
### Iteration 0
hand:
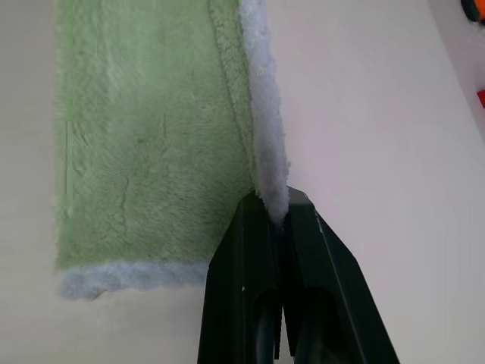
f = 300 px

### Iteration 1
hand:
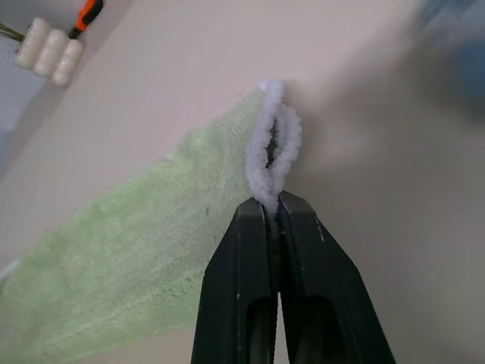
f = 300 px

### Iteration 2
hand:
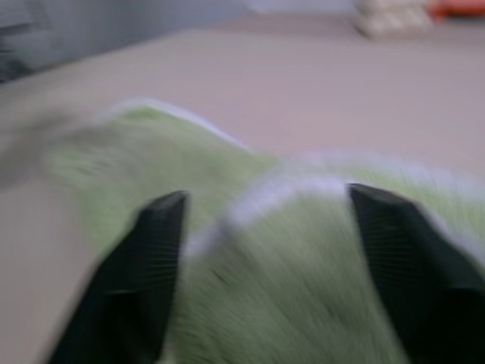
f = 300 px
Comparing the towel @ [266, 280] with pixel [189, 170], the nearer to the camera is the towel @ [266, 280].
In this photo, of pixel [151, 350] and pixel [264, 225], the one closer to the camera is pixel [151, 350].
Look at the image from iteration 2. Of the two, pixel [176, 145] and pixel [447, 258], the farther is pixel [176, 145].
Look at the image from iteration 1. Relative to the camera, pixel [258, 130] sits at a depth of 108 mm.
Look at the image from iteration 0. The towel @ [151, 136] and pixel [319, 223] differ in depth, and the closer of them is pixel [319, 223].
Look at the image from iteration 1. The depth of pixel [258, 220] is 74 mm.
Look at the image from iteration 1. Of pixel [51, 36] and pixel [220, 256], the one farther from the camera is pixel [51, 36].
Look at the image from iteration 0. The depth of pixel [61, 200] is 94 mm.
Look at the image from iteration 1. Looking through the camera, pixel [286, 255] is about 71 mm away.
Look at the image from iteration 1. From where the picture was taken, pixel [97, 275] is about 207 mm away.
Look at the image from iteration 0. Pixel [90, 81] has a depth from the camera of 106 mm.
